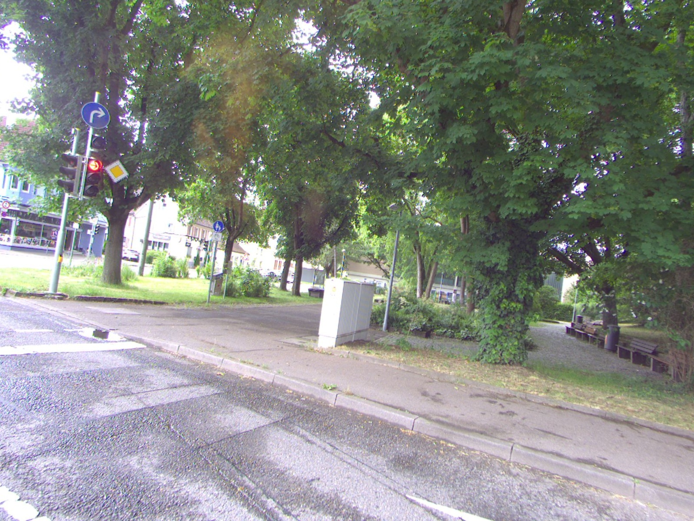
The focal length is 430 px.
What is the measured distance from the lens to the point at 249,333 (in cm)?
959

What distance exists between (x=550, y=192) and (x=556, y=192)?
15 centimetres

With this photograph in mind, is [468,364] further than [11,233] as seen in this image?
No

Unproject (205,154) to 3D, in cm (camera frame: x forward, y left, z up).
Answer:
(1224, 395, 284)

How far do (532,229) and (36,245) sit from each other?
44695 mm

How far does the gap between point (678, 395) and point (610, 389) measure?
1161mm

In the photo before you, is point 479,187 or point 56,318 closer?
point 479,187

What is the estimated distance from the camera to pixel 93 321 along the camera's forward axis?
27.5ft

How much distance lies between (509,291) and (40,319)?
880 centimetres

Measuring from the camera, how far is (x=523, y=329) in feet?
27.2

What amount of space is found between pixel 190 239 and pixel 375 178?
55.6m

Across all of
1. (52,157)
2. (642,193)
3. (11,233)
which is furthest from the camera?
(11,233)

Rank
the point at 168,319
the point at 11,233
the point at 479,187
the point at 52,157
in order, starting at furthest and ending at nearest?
the point at 11,233 > the point at 52,157 > the point at 168,319 > the point at 479,187

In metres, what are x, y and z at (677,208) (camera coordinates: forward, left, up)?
(6.46, -5.12, 0.77)

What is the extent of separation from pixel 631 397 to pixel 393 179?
6024 millimetres

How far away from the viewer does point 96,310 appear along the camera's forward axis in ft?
32.4

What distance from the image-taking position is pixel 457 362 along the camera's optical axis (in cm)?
843

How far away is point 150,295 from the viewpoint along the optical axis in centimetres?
1492

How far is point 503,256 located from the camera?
782cm

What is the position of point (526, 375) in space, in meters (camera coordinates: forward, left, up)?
(7.68, -3.29, -2.03)

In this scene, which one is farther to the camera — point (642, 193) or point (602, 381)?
point (602, 381)

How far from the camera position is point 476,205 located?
7223 mm

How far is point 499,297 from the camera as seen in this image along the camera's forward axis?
27.2ft
